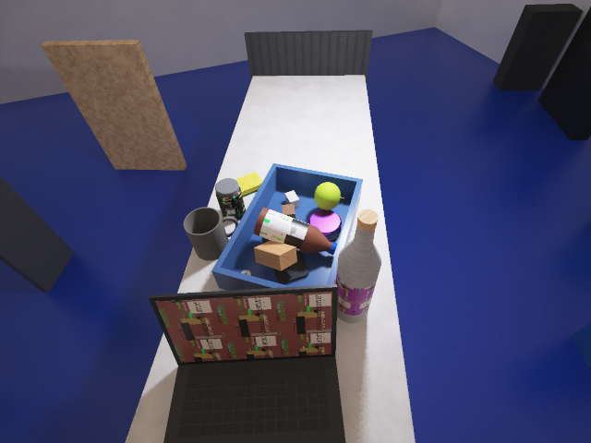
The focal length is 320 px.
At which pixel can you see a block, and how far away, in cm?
[275,255], 70.4 cm

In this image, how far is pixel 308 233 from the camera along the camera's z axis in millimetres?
748

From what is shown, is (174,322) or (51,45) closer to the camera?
(174,322)

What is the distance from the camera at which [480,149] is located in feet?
7.823

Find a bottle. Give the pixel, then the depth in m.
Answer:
[358,270], 0.541 m

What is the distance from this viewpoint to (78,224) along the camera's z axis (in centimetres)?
206.4

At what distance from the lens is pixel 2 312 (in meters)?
1.681

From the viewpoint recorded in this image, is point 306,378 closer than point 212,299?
No

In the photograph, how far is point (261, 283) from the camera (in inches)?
26.55

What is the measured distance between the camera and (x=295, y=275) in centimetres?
75.8

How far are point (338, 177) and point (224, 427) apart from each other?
0.623m

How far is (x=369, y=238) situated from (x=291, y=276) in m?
0.301

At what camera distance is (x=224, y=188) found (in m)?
0.822

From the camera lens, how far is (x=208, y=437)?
555mm

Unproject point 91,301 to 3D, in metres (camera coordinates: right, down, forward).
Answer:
(-1.074, 0.421, 1.701)

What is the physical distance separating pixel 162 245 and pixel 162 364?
4.561ft

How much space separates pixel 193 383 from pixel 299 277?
30.5 centimetres

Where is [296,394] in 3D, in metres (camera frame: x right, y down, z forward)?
(0.003, 0.318, 0.593)

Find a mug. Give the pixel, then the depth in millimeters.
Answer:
[211,240], 755 millimeters

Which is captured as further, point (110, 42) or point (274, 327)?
point (110, 42)
